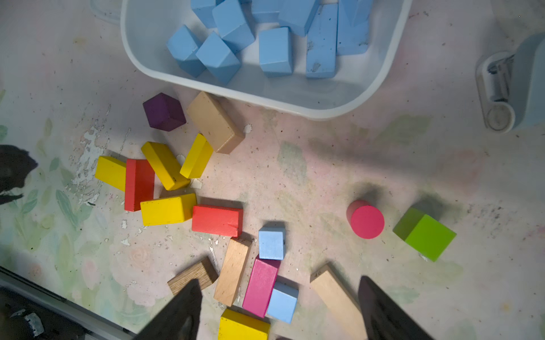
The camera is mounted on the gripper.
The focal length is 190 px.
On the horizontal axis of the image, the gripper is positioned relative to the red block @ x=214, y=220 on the right.
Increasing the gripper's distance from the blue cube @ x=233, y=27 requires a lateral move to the right.
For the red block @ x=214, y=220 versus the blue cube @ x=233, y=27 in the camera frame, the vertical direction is down.
